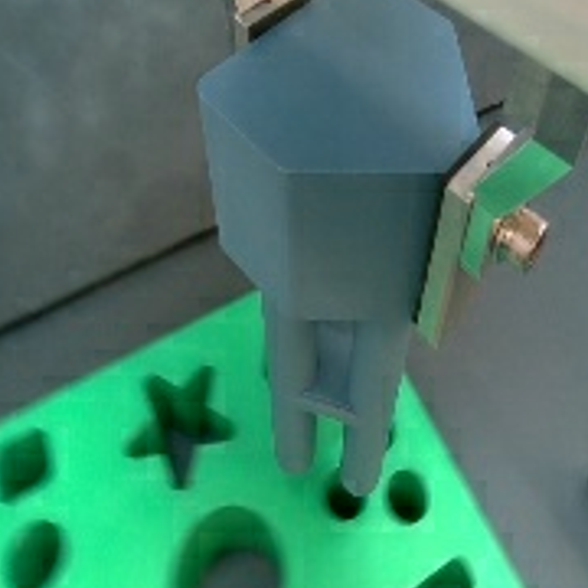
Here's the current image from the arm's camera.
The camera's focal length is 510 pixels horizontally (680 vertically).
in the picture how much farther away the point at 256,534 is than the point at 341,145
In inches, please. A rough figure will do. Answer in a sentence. I'd say 6 inches.
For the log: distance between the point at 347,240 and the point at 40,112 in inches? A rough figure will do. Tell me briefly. About 12 inches apart.
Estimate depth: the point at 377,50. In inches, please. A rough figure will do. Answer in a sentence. Its depth is about 5 inches.
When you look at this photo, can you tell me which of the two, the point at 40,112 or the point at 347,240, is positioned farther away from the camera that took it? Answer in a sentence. The more distant is the point at 40,112.
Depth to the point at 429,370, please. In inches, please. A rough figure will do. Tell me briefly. 13 inches from the camera.
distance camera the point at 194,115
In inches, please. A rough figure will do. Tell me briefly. About 15 inches from the camera.
